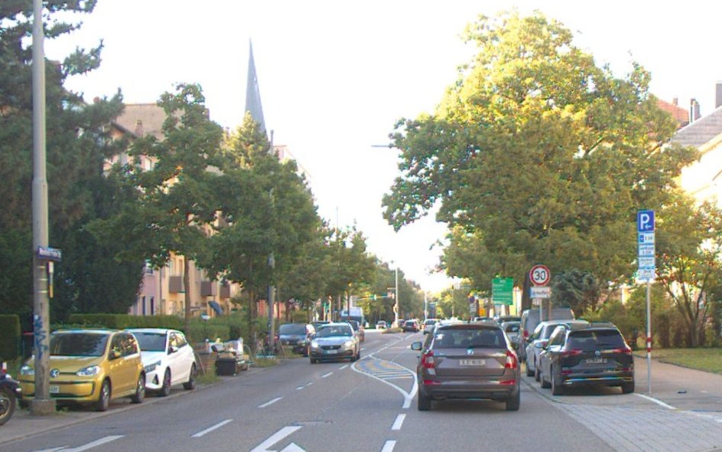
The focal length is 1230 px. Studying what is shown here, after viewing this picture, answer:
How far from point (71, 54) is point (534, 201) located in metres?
14.5

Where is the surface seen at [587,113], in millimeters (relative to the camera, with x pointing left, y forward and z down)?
(-8020, 43488, -3791)

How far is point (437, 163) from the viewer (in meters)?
48.4

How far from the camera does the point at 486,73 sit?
44812 mm

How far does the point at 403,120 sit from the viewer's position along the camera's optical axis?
46256 millimetres

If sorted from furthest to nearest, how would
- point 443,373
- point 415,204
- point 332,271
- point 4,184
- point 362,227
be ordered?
point 362,227 → point 332,271 → point 415,204 → point 4,184 → point 443,373

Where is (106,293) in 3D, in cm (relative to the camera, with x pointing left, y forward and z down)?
(968, 4819, 250)

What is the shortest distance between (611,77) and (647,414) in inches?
1136

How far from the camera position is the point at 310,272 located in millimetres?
66843

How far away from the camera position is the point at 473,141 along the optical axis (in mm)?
42198

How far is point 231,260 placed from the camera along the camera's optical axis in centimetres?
4626

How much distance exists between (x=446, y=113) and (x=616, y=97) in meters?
6.48

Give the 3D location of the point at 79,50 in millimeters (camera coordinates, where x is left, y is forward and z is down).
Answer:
(6534, 29853, -3870)

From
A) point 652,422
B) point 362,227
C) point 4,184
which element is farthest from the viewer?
point 362,227

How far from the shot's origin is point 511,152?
36410mm

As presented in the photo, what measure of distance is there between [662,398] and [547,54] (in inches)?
1034

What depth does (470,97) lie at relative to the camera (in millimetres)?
42619

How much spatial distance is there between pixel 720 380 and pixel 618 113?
58.1 feet

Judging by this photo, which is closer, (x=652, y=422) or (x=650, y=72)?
(x=652, y=422)

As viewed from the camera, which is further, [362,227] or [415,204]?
[362,227]

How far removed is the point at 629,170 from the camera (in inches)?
1657

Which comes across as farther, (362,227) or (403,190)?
(362,227)

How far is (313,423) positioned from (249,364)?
86.2ft
